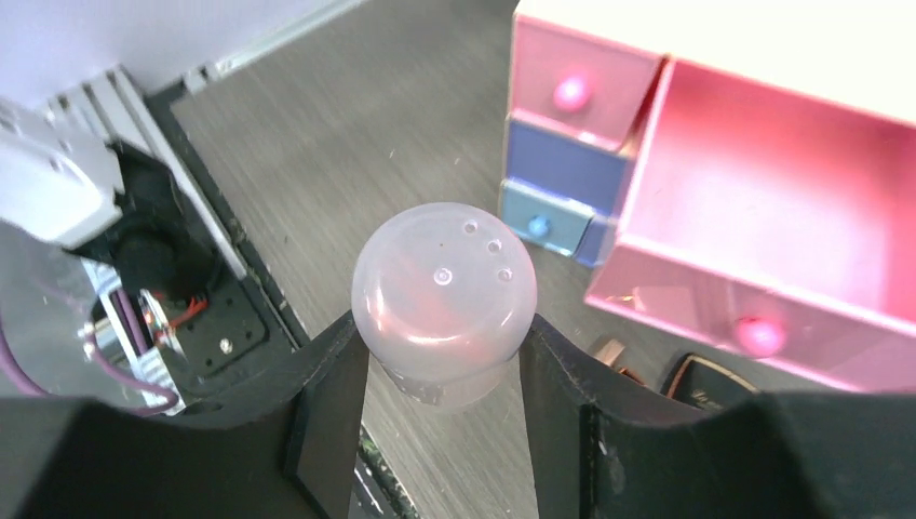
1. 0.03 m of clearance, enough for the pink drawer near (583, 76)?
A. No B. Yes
A.
